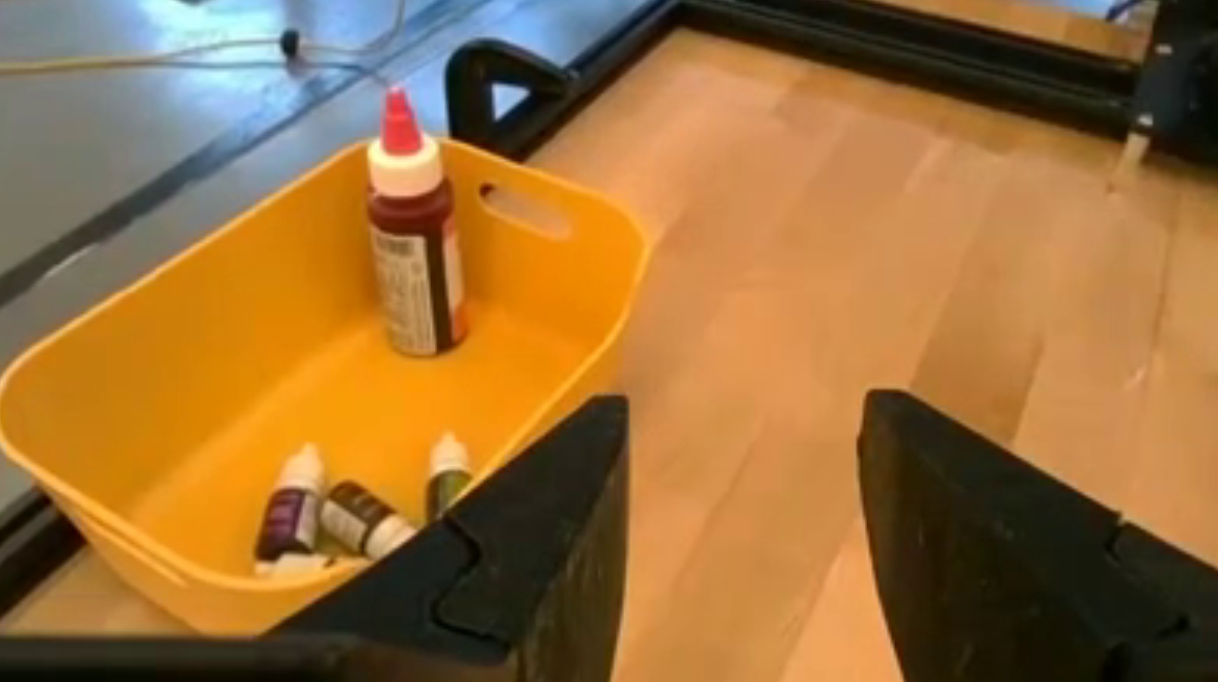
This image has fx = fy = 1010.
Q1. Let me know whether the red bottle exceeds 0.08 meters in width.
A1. No

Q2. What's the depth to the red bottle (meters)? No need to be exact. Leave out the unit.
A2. 0.41

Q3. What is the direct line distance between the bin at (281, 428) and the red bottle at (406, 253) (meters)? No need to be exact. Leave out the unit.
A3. 0.09

